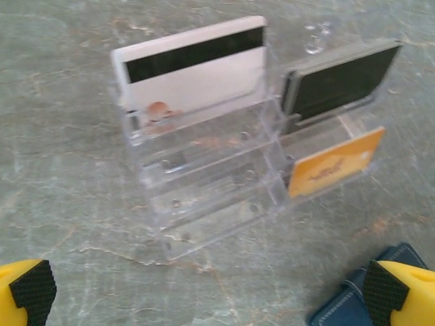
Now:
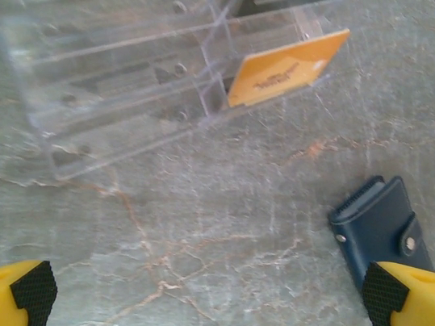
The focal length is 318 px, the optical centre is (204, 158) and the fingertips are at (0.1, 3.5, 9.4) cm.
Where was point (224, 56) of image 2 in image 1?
[280, 162]
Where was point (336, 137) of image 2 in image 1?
[399, 213]
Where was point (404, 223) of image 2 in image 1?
out of view
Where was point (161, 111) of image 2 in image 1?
[239, 205]
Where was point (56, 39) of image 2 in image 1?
[168, 167]
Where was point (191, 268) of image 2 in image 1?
out of view
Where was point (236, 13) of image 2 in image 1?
[285, 133]
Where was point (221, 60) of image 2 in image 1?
[278, 165]
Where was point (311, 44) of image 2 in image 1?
[351, 143]
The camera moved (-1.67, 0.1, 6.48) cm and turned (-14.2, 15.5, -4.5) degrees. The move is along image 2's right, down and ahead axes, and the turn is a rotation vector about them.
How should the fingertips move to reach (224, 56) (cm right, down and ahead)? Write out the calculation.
Match in image 1: (280, 162)
Lens distortion: small
Without the rotation = (280, 162) rotated by (14.2, -15.5, 4.5) degrees = (196, 85)
Parallax in y = 85 − 56 = 29 px
Pixels from centre = 85 − 158 = -73 px
Depth = (focal length × move down − pixels from centre × move ahead) ÷ parallax = (318 × 0.1 − (-73) × 6.48) ÷ 29 = (31.8 − (-473.04)) ÷ 29 = 504.84 ÷ 29 = 17.4 cm
Right of the camera = (x − centre x) × depth ÷ focal length = (224 − 204) × 17.4 ÷ 318 = 1.1 cm
Down from the camera = (y − centre y) × depth ÷ focal length = (56 − 158) × 17.4 ÷ 318 = -5.6 cm
Offset = (right, down, depth) − fingertips = (1.1, -5.6, 17.4) − (0.1, 3.5, 9.4) = (1.0, -9.1, 8.0) cm
Between the fingers? no
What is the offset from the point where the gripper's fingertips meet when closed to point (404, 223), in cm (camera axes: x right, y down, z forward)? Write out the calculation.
Match in image 1: out of view, so can't triangulate
Estimated depth ≈ 26.2 cm
Right of the camera ≈ 16.7 cm
Down from the camera ≈ 5.3 cm
Offset = (right, down, depth) − fingertips = (16.7, 5.3, 26.2) − (0.1, 3.5, 9.4) = (16.6, 1.8, 16.8) cm
Between the fingers? no
